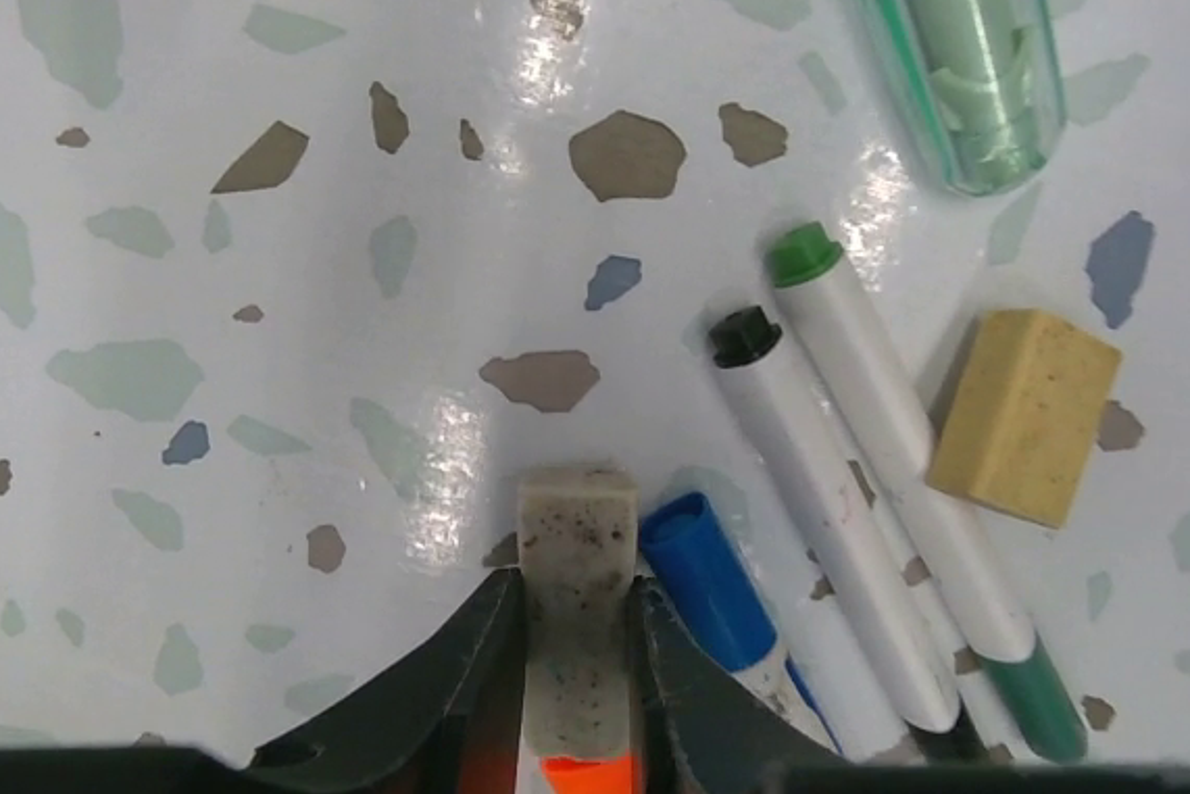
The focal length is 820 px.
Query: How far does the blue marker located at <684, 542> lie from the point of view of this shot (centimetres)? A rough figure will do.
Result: 14 cm
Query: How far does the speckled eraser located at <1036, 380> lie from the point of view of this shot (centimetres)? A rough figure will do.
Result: 13 cm
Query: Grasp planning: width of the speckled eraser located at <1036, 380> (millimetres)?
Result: 24 mm
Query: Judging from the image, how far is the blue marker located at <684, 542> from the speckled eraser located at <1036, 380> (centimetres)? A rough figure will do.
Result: 6 cm
